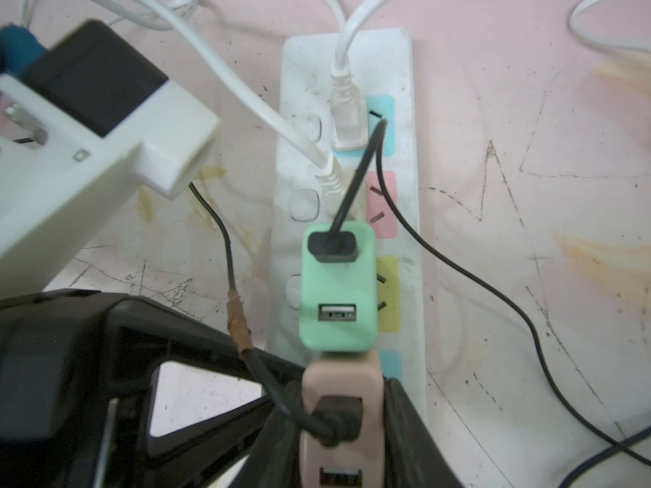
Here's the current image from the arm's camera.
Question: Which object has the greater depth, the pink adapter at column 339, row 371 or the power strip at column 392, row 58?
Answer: the power strip

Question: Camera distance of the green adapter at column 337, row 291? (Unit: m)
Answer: 0.089 m

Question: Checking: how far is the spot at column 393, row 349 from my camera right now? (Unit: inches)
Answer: 5.0 in

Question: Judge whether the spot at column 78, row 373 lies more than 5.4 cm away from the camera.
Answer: yes

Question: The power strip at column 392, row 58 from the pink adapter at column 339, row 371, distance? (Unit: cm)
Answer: 15.7 cm

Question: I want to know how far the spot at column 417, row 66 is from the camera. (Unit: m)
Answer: 0.181 m

